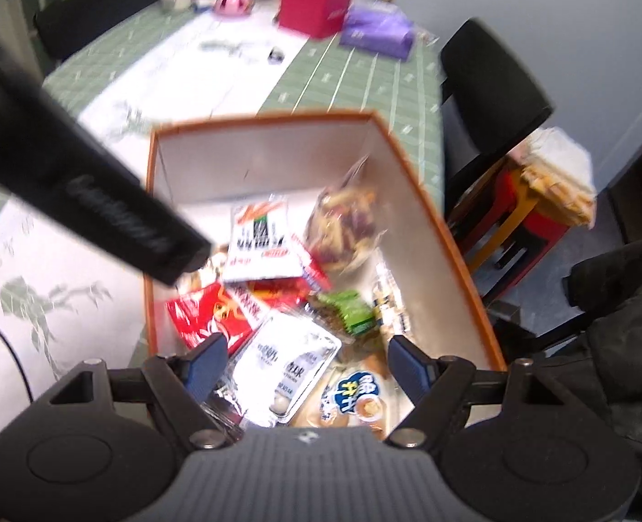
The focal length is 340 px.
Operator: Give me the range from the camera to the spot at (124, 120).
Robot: 17 in
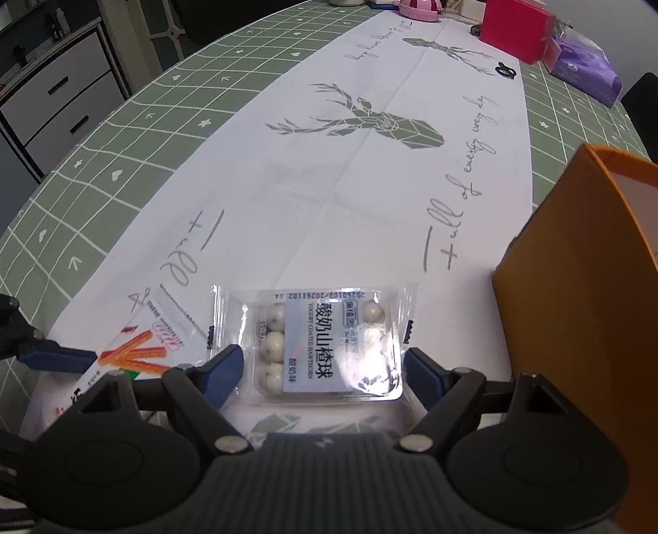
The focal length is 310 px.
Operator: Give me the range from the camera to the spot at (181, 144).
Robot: 11 in
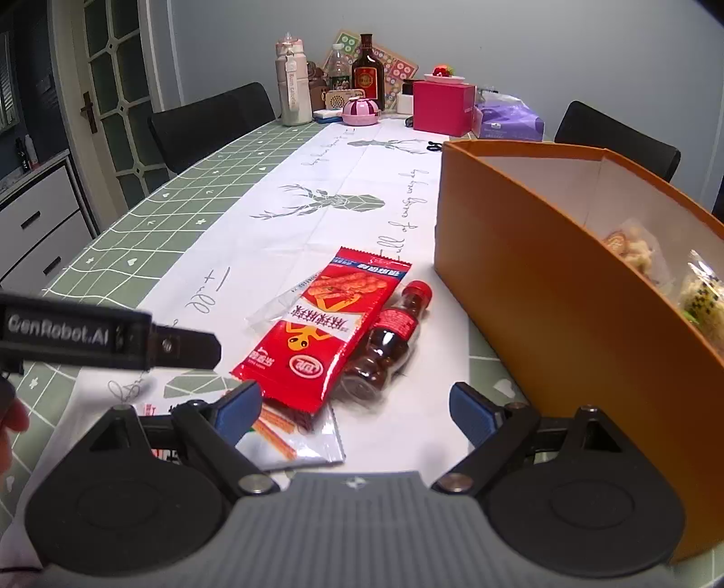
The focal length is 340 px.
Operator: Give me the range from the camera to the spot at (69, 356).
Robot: 3 in
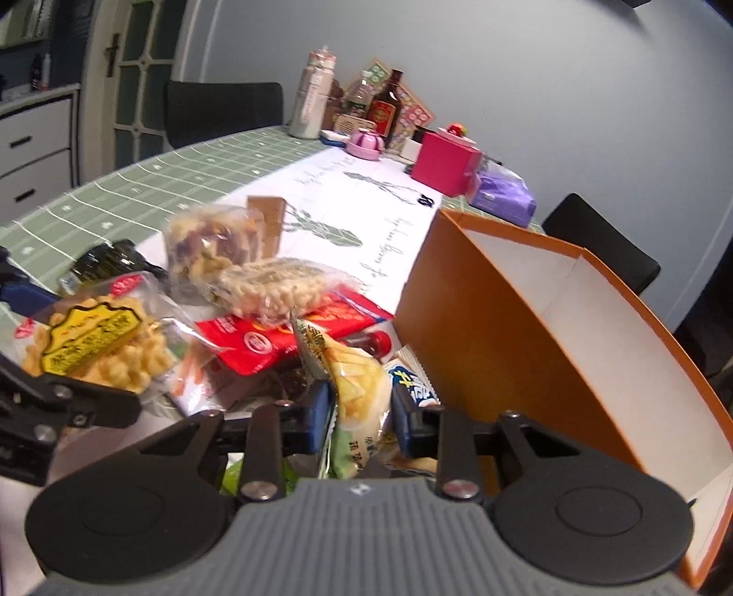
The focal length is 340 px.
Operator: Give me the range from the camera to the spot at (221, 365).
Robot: 8 in
